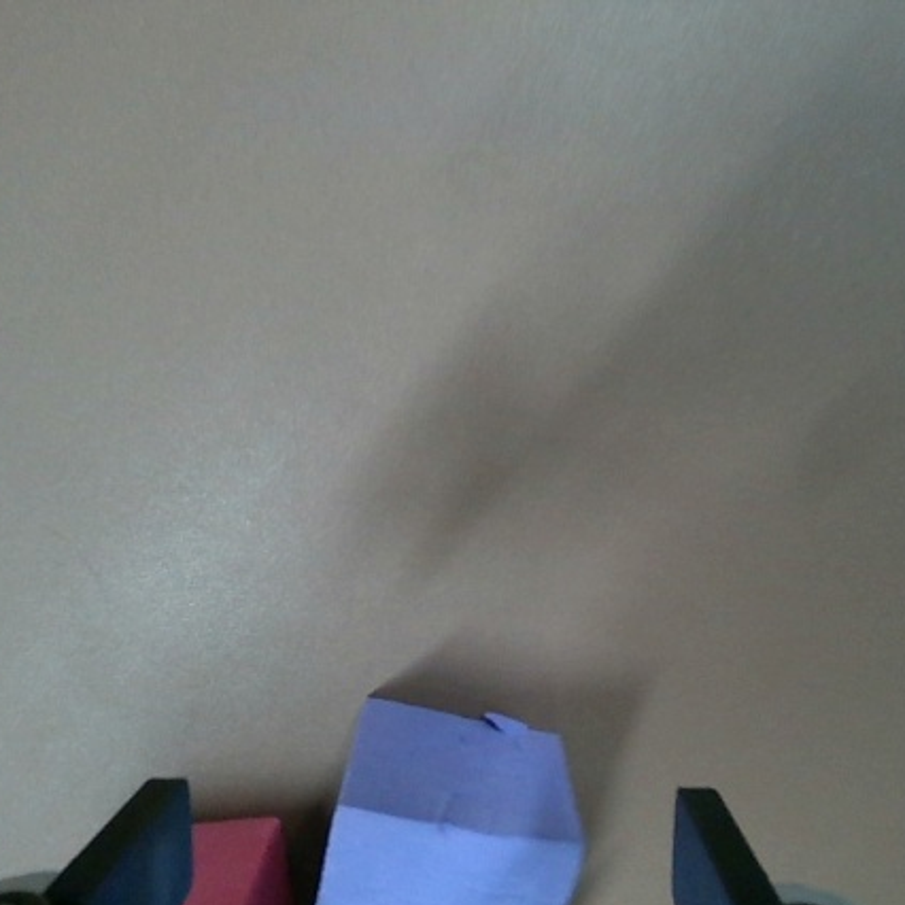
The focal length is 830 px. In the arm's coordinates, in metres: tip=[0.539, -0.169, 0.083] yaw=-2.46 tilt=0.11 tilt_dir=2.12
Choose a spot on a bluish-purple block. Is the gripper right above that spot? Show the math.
Bluish-purple block: at (447, 880)
Spot straight below the gripper: (455, 663)
Error right in the image ≈ 0.000 m
Error up in the image ≈ -0.035 m
Image right, in the arm's axes = (cos(yaw), sin(yaw)) = (cos(-2.46), sin(-2.46)) = (-0.777, -0.630)
Image up, in the arm's axes = (-sin(yaw), cos(yaw)) = (0.630, -0.777)
Move = error right × image right + error up × image up = 0.000 × (-0.777, -0.630) + (-0.035) × (0.630, -0.777) = (-0.022, 0.027) m
Goal = tip + move = (0.539, -0.169) + (-0.022, 0.027) = (0.517, -0.142) m
Distance to move = √((-0.022)² + 0.027²) = 0.035 m
Lined up (within 0.02 m)? 0.035 ≥ 0.02, so no
